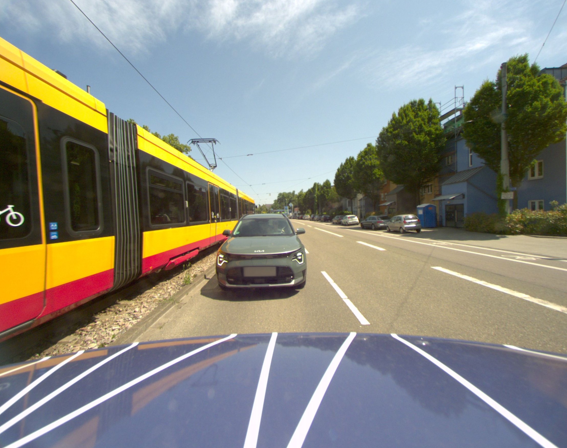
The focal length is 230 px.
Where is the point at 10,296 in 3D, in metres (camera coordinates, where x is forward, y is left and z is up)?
(2.19, 2.68, -0.71)

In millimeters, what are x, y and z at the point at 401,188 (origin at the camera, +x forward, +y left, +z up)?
(31449, -15619, 4805)

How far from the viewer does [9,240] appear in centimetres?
220

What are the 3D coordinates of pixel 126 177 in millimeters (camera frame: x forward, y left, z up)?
(4046, 2843, 844)

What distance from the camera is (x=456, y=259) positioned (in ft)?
27.1

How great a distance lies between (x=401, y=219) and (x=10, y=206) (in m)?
21.8

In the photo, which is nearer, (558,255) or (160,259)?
(160,259)

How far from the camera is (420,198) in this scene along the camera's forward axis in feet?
97.6

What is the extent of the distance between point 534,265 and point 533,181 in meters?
13.8

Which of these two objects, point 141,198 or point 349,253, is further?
point 349,253

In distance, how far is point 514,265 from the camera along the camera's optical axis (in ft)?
24.6

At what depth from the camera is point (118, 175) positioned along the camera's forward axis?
152 inches

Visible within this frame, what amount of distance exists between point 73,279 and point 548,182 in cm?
2415

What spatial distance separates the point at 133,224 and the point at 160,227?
1216 millimetres

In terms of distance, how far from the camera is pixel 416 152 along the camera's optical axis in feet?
74.9

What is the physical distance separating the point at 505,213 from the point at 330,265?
1948 cm

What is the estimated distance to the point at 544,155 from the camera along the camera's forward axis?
1604 centimetres

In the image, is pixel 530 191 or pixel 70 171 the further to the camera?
pixel 530 191

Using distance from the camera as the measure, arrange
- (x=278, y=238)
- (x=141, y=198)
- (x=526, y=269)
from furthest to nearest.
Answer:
(x=526, y=269) → (x=278, y=238) → (x=141, y=198)

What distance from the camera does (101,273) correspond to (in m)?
3.35

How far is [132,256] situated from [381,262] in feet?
22.9

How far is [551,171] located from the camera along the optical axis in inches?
617

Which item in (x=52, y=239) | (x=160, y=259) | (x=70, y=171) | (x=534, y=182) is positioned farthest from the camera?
(x=534, y=182)
